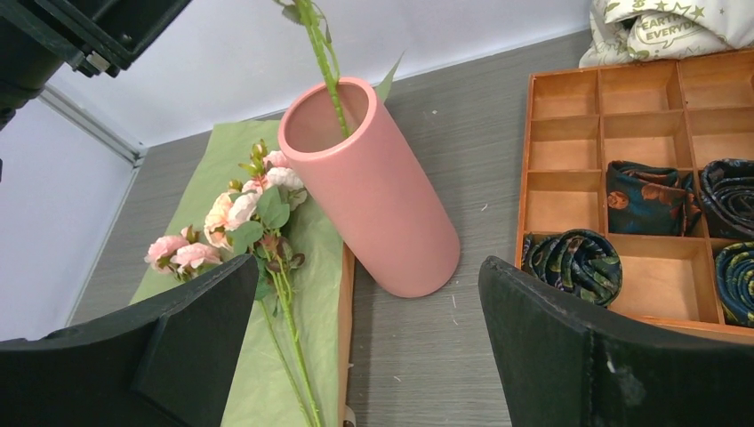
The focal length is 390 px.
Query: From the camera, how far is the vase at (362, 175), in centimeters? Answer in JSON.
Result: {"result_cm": 30.1}
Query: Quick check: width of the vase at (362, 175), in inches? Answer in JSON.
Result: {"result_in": 3.8}
